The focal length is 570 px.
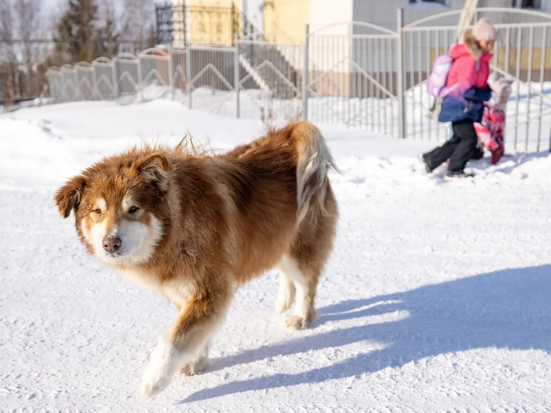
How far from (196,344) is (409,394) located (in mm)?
1075

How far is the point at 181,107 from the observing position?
49.9 feet

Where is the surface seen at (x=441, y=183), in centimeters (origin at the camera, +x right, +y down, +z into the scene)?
(199, -28, 683)

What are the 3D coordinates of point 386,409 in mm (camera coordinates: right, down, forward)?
(520, 955, 2675)

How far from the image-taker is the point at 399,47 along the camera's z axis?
9311 mm

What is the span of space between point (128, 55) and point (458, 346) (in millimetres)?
18014

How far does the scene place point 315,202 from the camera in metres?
3.63

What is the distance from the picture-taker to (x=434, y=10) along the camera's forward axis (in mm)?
16740

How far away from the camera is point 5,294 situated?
4248 millimetres

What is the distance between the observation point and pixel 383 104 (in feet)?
41.0

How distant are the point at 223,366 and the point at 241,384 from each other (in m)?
0.25

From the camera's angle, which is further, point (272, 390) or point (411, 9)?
point (411, 9)

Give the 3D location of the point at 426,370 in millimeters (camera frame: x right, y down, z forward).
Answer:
(805, 875, 3021)

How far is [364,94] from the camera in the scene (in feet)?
50.6

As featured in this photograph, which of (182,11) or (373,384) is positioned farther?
(182,11)

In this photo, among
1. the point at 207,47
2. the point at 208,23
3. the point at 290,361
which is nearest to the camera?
the point at 290,361

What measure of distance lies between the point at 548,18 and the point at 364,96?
6996mm

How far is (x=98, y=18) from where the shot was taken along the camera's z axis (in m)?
38.3

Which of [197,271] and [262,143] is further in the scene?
[262,143]

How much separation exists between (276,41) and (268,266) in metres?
16.6

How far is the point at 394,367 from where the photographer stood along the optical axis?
3.08 metres

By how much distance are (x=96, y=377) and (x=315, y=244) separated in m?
1.52

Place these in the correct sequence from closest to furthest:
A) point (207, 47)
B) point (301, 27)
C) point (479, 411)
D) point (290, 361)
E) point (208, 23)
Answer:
1. point (479, 411)
2. point (290, 361)
3. point (207, 47)
4. point (301, 27)
5. point (208, 23)
